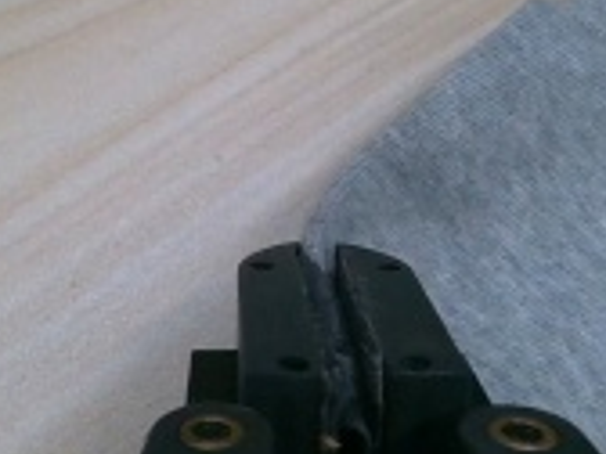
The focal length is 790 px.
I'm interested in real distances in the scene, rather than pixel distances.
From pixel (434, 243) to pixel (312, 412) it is 4.5 cm.
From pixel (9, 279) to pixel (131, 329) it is 2.1 cm.
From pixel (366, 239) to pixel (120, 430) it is 4.5 cm.
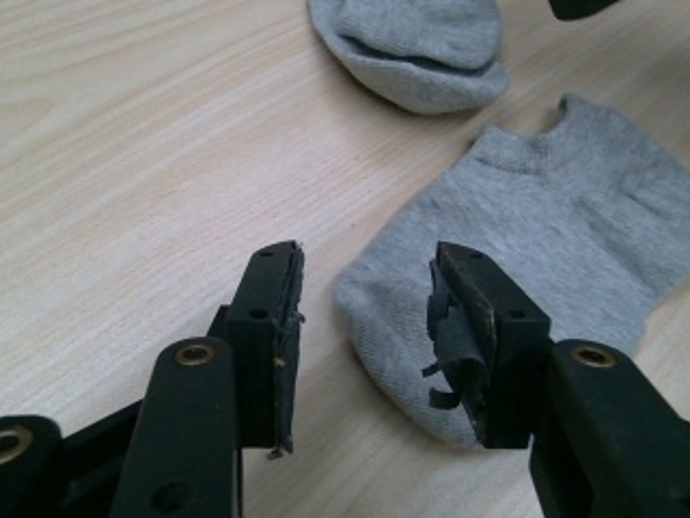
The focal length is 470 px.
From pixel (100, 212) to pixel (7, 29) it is 9.9 cm.
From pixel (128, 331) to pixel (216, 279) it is 2.8 cm.
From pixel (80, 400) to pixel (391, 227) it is 10.2 cm.
